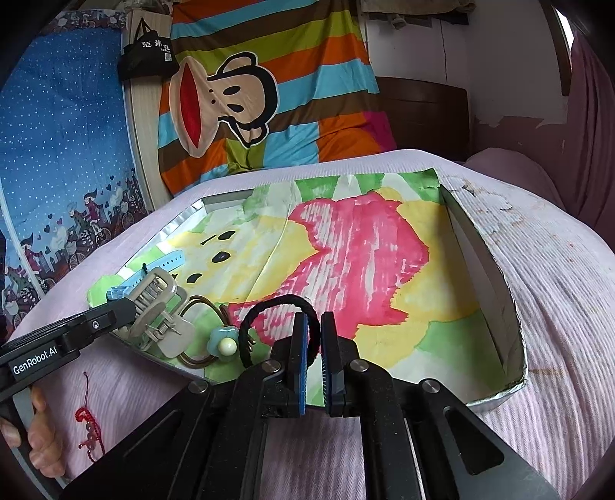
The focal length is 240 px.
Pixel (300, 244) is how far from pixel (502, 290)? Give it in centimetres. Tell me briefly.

About 18.8 centimetres, straight-line.

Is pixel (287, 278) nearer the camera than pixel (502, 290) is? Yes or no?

No.

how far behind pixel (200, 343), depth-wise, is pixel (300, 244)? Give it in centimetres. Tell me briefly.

That's about 8.8 centimetres.

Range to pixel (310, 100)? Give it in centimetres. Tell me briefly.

The camera is 107.0 centimetres from pixel (310, 100).

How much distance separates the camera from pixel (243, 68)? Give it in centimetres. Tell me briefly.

It's 103.8 centimetres away.

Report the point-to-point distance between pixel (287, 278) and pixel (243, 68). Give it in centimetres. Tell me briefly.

~148.5 centimetres

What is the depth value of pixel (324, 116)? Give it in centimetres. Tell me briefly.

Somewhere near 108.0 centimetres.

